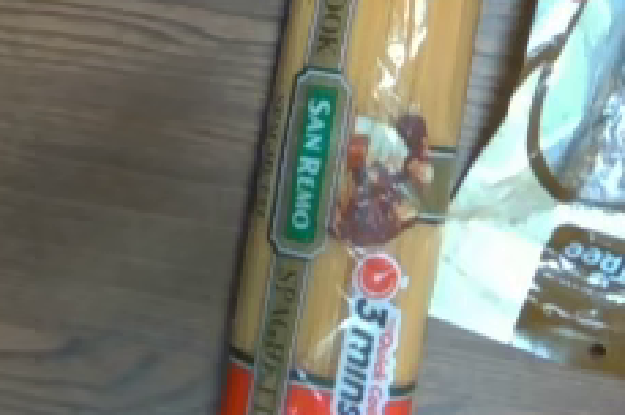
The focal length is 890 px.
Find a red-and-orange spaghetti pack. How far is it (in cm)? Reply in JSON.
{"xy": [364, 113], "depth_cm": 36.8}
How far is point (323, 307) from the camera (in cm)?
37.1
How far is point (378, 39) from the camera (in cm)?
36.9
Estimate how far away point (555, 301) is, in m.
0.38
